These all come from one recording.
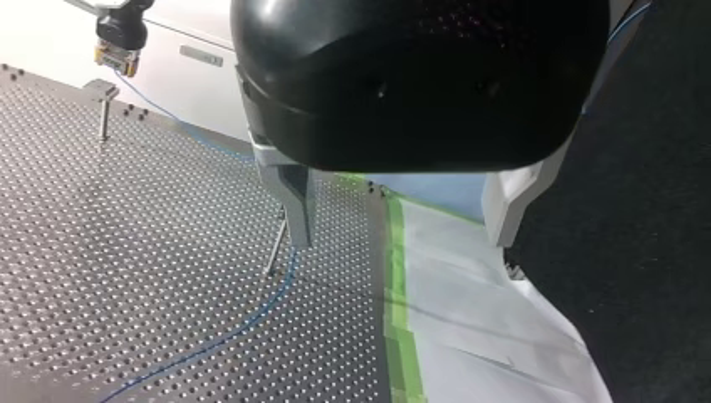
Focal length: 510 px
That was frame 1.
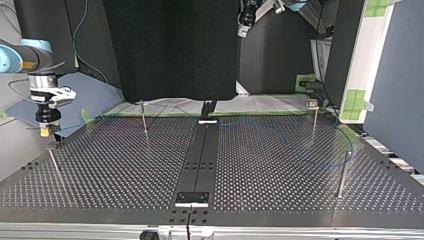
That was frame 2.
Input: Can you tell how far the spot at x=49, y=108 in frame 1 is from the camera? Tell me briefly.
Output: Approximately 94.7 cm.
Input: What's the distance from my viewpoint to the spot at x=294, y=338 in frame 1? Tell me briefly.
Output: Its depth is about 71.5 cm.
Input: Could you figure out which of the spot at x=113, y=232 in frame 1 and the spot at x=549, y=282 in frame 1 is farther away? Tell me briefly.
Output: It's the spot at x=549, y=282 in frame 1.
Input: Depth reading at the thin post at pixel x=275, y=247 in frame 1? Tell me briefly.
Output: About 78.1 cm from the camera.
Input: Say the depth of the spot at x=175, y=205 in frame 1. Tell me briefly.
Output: That's 85.5 cm.
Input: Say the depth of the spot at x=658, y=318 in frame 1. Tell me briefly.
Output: Close to 84.3 cm.
